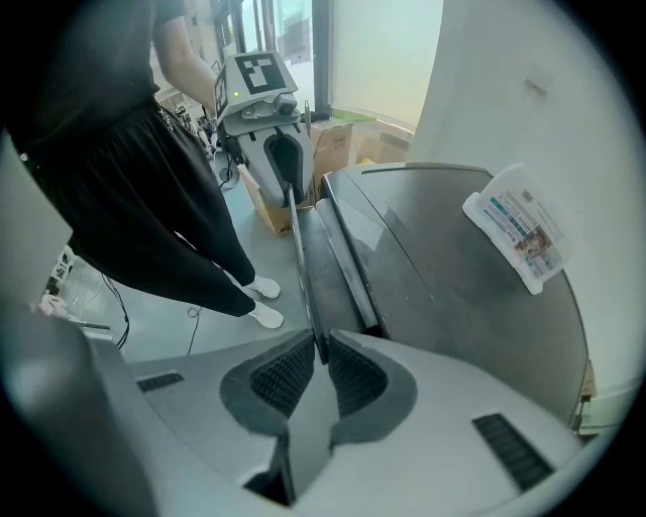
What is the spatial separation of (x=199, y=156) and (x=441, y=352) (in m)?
0.620

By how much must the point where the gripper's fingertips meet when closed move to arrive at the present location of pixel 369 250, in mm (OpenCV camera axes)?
(48, -58, 24)

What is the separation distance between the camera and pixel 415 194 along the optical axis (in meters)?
0.174

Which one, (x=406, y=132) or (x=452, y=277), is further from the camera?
(x=406, y=132)

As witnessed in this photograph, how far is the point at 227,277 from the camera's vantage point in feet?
1.923

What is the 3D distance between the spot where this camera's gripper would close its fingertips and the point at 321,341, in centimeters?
1.4

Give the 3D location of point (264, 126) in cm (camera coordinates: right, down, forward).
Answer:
(-7.0, -15.6, 14.2)

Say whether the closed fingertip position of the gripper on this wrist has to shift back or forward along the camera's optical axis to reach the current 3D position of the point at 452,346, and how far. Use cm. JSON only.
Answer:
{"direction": "back", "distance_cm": 2.1}

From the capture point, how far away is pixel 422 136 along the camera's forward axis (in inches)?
19.32

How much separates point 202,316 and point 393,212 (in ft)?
4.061

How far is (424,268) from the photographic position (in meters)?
0.120

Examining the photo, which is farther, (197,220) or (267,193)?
(197,220)

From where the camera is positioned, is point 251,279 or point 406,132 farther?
point 406,132

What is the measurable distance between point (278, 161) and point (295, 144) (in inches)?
1.68

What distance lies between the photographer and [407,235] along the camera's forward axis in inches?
5.46

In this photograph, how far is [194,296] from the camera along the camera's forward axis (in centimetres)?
40.4

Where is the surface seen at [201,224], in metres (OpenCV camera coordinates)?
(-0.380, -0.101, 0.394)

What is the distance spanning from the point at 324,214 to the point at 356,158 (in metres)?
1.528

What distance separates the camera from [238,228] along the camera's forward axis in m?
1.256

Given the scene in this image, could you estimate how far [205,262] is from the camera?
17.91 inches

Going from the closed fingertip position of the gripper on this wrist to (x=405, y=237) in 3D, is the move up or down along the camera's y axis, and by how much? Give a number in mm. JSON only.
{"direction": "up", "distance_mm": 72}

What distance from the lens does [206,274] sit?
0.444m

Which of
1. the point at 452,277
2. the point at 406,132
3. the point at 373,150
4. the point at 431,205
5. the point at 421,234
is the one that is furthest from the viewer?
the point at 373,150

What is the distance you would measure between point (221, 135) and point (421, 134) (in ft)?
2.490

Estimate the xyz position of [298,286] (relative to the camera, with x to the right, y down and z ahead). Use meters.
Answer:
(-0.169, 0.197, 1.003)

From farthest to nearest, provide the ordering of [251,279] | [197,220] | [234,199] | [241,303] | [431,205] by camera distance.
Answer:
[234,199], [251,279], [241,303], [197,220], [431,205]

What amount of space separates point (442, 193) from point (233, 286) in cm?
76.0
